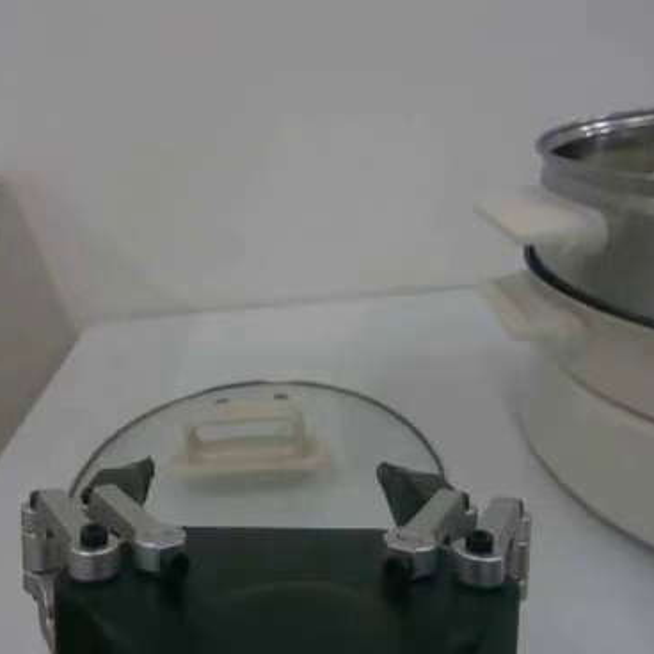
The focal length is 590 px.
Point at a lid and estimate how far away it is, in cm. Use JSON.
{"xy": [267, 450], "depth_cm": 41.8}
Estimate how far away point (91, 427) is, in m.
0.55
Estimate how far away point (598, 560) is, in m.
0.35
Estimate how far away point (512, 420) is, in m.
0.47
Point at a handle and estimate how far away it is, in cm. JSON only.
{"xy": [539, 219], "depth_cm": 32.1}
